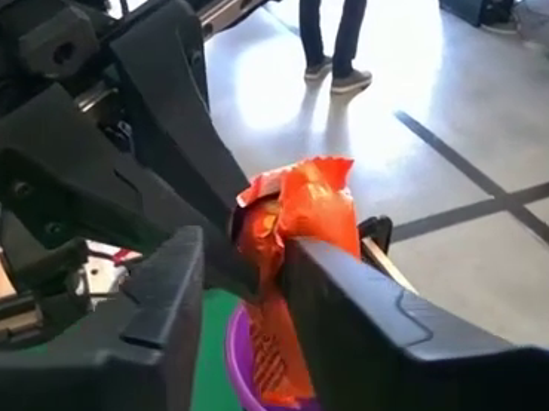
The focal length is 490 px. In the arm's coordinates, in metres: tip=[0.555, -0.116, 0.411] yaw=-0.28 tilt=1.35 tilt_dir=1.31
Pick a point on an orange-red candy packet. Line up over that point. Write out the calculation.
Orange-red candy packet: at (296, 211)
Going straight down, the gripper lands at: (259, 280)
Error right in the picture ≈ 0.009 m
Error up in the picture ≈ 0.002 m
Picture right, in the arm's axes = (cos(yaw), sin(yaw)) = (cos(-0.28), sin(-0.28)) = (0.961, -0.276)
Picture up, in the arm's axes = (-sin(yaw), cos(yaw)) = (0.276, 0.961)
Move = error right × picture right + error up × picture up = 0.009 × (0.961, -0.276) + 0.002 × (0.276, 0.961) = (0.009, -0.001) m
Target = tip + move = (0.555, -0.116) + (0.009, -0.001) = (0.564, -0.117) m
Distance to move = √(0.009² + (-0.001)²) = 0.009 m
Already lined up (within 0.02 m)? 0.009 < 0.02, so yes
